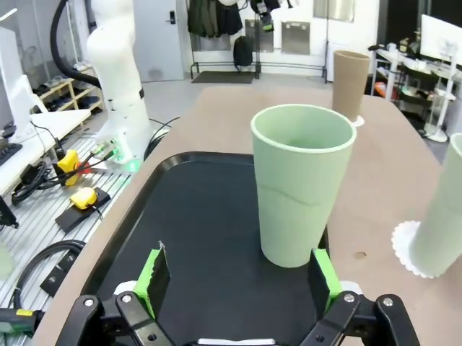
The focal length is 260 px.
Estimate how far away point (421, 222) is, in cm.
25.3
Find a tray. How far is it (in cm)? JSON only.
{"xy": [228, 293], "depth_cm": 25.2}
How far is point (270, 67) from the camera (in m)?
3.744
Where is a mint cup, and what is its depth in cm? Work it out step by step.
Pixel: (313, 131)
Opposite edges: (257, 188), (341, 181)
Size in pixels = √((341 − 257)² + (188 − 181)²) = 84 px
Physical size ≈ 7.1 cm
Distance = focal length × physical size ÷ size in pixels = 260 × 7.1 ÷ 84 = 22.0 cm
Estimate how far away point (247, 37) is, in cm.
340.6
